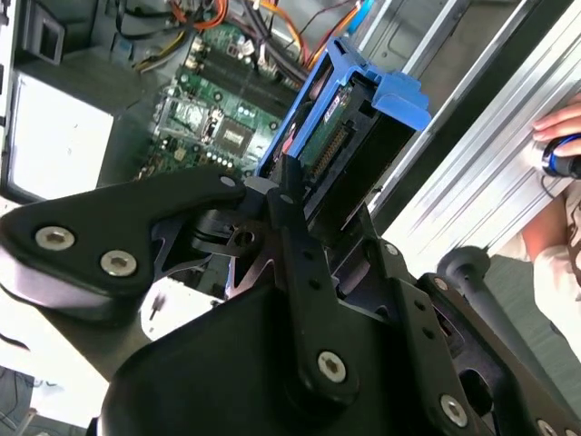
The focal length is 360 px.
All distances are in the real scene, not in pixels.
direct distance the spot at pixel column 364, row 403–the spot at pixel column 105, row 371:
0.047 m
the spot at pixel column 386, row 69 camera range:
0.418 m
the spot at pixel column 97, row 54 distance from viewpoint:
0.388 m
